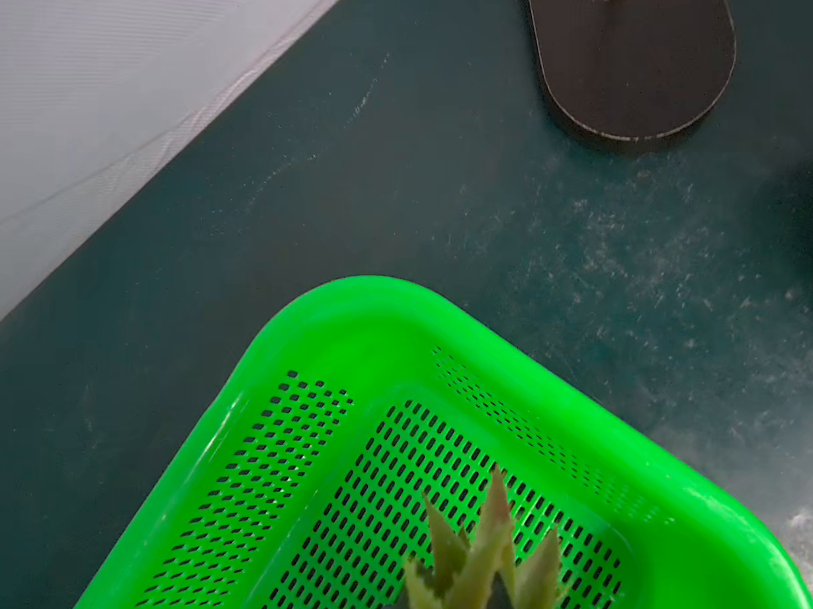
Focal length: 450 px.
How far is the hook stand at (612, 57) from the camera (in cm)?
27.5
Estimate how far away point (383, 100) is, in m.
0.321
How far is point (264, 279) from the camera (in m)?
0.315
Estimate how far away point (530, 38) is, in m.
0.310
